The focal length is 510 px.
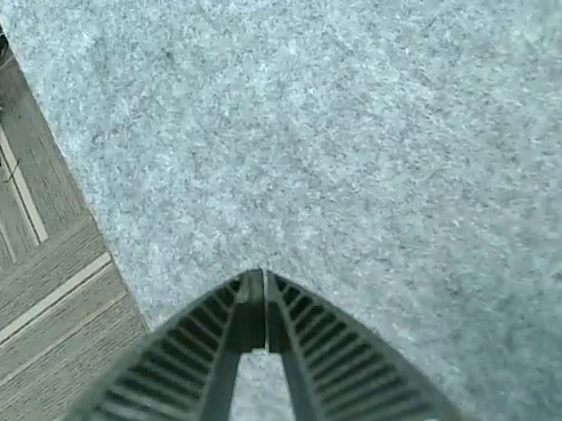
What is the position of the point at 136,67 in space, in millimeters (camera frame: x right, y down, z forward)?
(-73, -72, 260)

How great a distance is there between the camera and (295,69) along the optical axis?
229 millimetres

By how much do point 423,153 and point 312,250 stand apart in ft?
0.194

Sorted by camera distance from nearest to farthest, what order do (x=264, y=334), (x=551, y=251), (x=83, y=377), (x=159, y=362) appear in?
(x=159, y=362) → (x=264, y=334) → (x=551, y=251) → (x=83, y=377)

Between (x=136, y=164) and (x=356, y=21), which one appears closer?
(x=356, y=21)

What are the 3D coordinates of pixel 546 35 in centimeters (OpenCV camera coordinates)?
(10.1, -6.7, 19.4)

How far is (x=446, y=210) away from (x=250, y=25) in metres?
0.125

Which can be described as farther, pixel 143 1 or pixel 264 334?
pixel 143 1

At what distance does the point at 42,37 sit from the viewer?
288 mm

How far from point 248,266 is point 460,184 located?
0.093 meters

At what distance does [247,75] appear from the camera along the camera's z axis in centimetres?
23.8

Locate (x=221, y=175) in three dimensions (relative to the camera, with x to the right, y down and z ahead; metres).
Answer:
(-0.027, -0.016, 0.233)

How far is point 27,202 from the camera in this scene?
1205mm

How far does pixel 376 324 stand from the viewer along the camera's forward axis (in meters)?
0.198

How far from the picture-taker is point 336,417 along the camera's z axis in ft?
0.274

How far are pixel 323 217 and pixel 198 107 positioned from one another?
0.083 metres

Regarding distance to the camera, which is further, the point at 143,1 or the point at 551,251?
the point at 143,1

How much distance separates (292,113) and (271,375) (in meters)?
0.111

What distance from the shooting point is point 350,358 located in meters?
0.097

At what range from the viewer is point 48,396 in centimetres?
108.5

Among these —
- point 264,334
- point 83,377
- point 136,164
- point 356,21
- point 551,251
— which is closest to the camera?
point 264,334

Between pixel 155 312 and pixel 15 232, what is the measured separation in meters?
1.115

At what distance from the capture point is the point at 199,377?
0.095 meters
